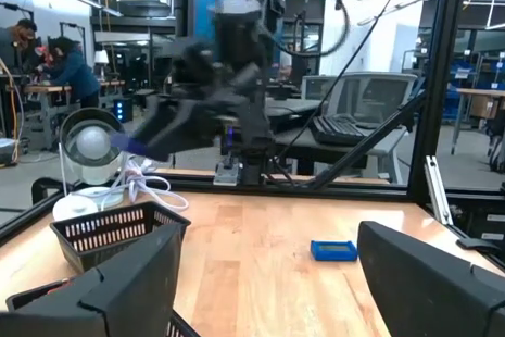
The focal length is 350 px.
**Question:** need to line the fingers up with the blue rectangle @ <335, 249>, which way, left or right?
**Answer:** right

**Question:** How far forward is the blue rectangle @ <335, 249>, measured from the fingertips along where the gripper points?
**Answer:** roughly 0.352 m

